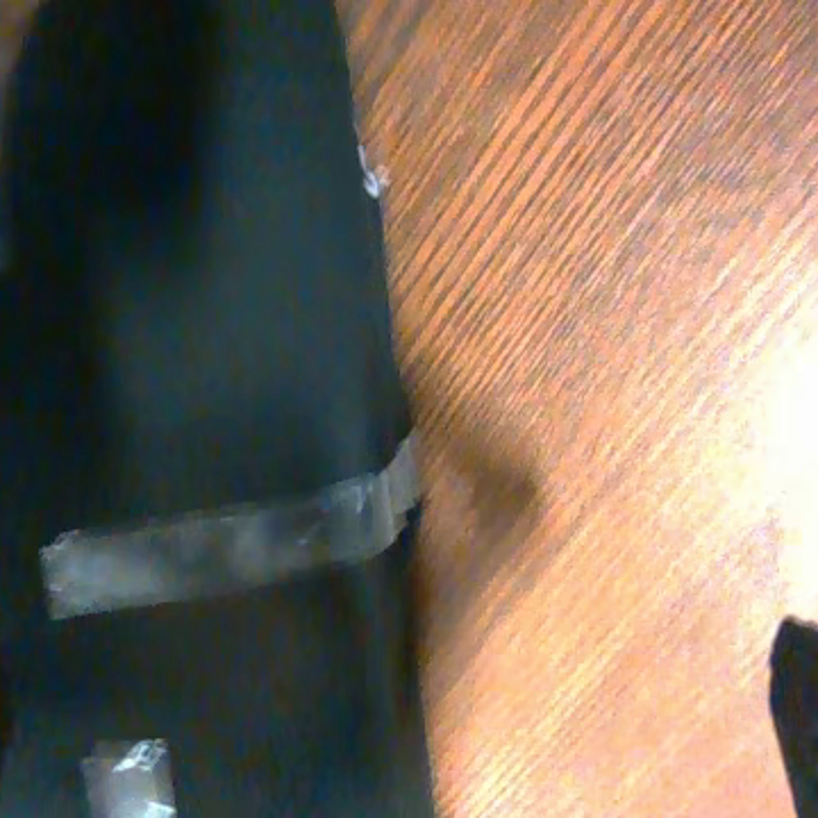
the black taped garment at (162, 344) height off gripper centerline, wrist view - up by 1 in
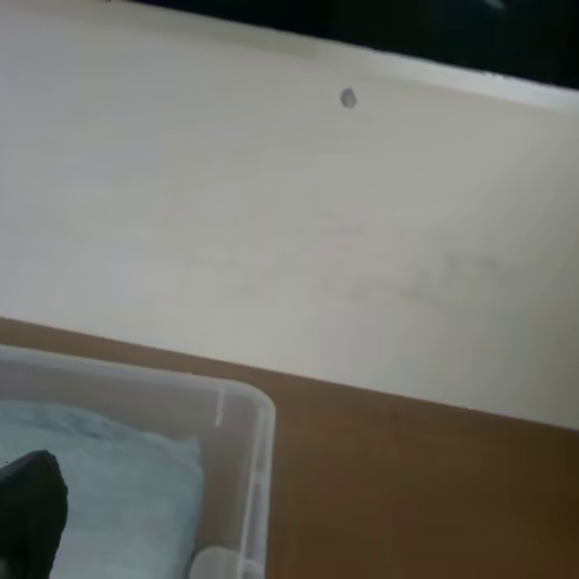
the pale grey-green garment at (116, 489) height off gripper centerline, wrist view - down by 5 in
